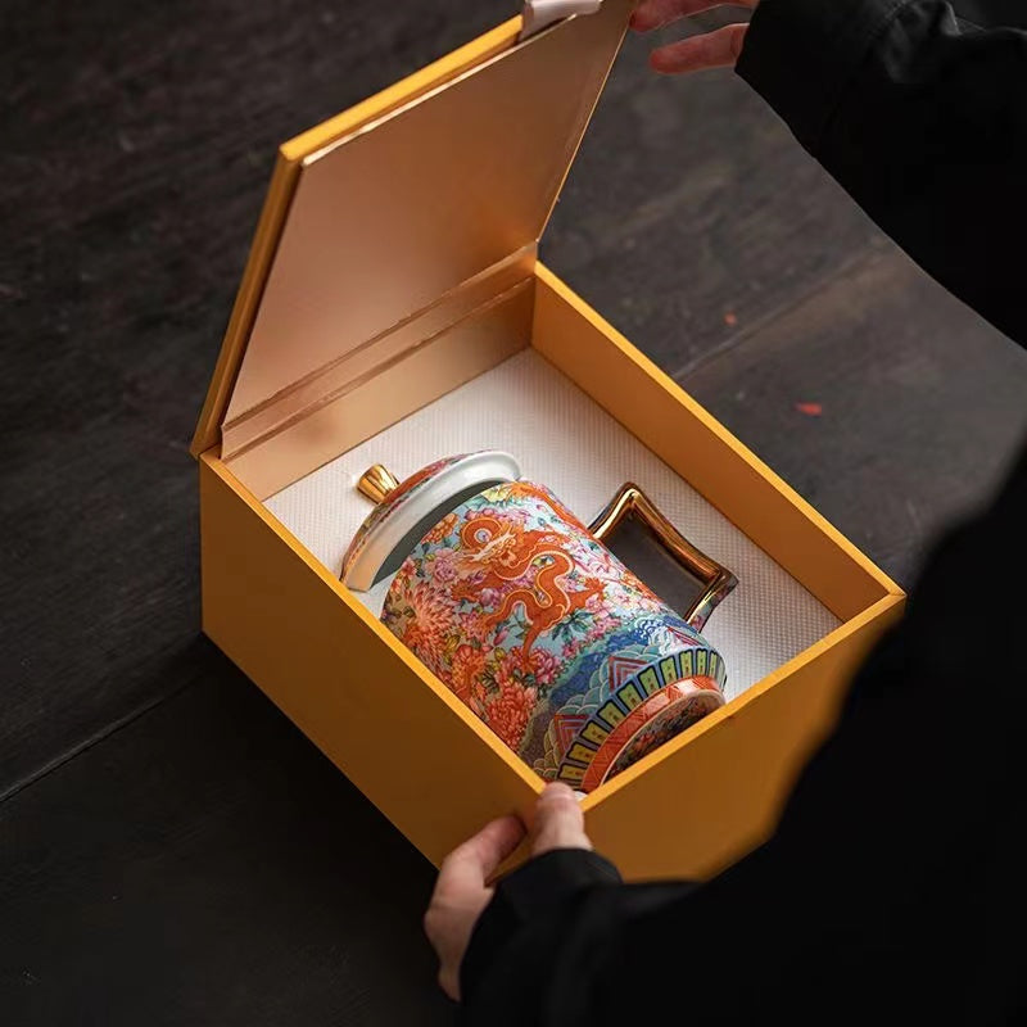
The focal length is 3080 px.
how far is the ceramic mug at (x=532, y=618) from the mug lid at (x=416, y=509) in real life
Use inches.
Looks like 3 in.
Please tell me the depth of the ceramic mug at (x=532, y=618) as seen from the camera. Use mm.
1033 mm, roughly.
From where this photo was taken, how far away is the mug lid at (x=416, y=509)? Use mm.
Estimated at 1077 mm.
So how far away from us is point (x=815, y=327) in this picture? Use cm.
129 cm.
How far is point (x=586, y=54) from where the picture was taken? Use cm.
About 104 cm from the camera.
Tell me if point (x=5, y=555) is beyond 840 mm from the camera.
yes
